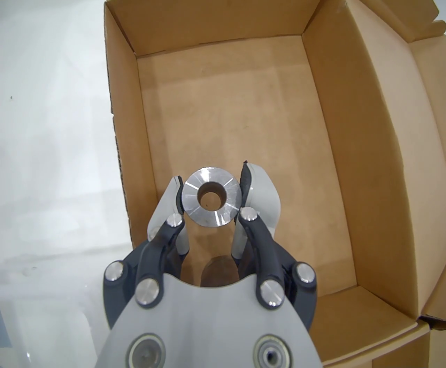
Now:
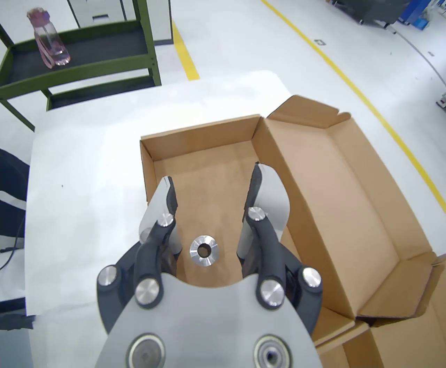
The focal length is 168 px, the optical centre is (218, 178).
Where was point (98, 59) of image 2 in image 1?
out of view
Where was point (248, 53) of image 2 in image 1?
out of view
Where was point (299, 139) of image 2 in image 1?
[386, 41]
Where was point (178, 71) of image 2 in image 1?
out of view
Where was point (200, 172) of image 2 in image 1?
[213, 81]
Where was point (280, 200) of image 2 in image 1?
moved
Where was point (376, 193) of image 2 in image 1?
out of view
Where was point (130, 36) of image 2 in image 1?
out of view
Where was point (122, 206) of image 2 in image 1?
[91, 128]
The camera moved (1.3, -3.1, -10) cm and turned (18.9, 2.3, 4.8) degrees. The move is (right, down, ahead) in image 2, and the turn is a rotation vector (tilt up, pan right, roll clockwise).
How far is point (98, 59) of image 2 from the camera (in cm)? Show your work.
Match in image 1: out of view, so can't triangulate
Estimated depth ≈ 70.7 cm
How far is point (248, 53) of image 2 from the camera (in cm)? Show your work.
Match in image 1: out of view, so can't triangulate
Estimated depth ≈ 164.5 cm
